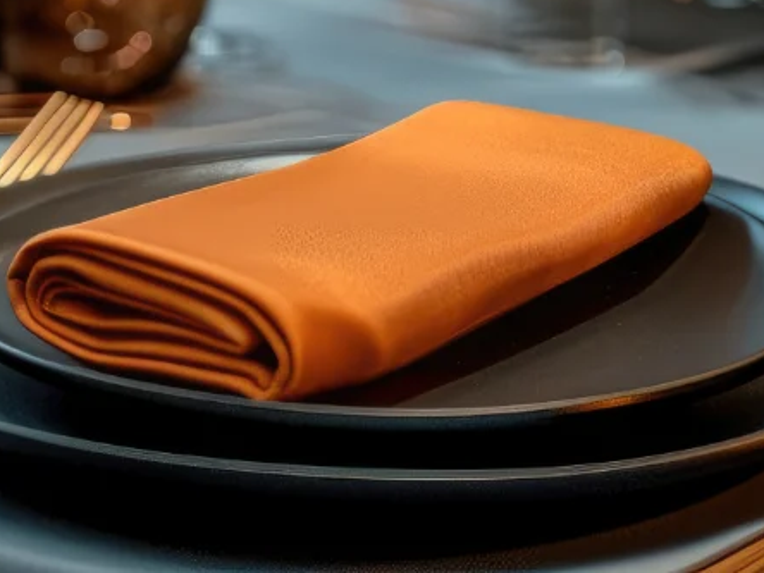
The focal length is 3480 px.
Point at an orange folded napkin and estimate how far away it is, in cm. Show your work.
Position in the image: (355, 252)
Endpoints: (28, 326), (709, 171)
Apparent size = √((709 − 28)² + (326 − 171)²) = 698 px
True size ≈ 16.6 cm
Depth = focal length × true size ÷ apparent size = 3480 × 16.6 ÷ 698 = 82.8 cm
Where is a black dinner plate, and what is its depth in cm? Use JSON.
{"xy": [379, 460], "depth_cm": 78.2}
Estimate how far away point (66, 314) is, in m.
0.82
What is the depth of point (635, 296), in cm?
87.2
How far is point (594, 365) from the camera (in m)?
0.83
